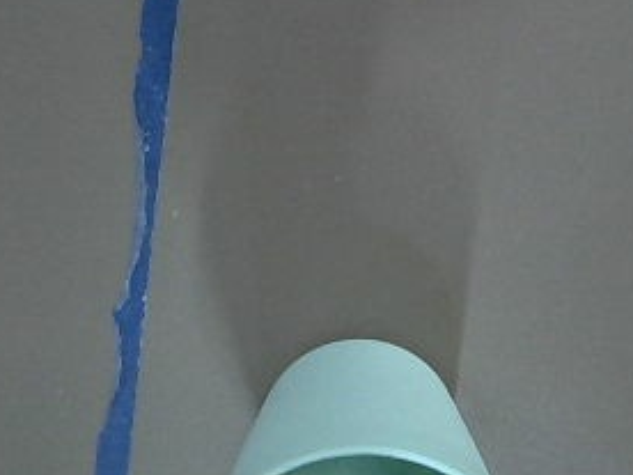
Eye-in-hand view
Q1. is the spot at pixel (597,209) nearer to camera compared to the green cup near (365,432)
Format: JSON
A1. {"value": false}

Q2. Is distance camera to the spot at pixel (319,345) smaller than 70 cm? Format: JSON
A2. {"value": true}

Q3. How far off is the spot at pixel (241,297) from whoever took this picture? Use cm. Format: JSON
A3. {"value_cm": 31.6}

Q4. Tell me the distance from the viewpoint to the spot at pixel (434,430). Use cm. Format: JSON
A4. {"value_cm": 25.7}

Q5. How far do you reckon the green cup near (365,432) is from the spot at pixel (434,430)? Use cm. Format: JSON
A5. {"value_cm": 2.1}

Q6. Find the depth of the spot at pixel (413,333). Use cm. Format: JSON
A6. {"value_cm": 31.8}

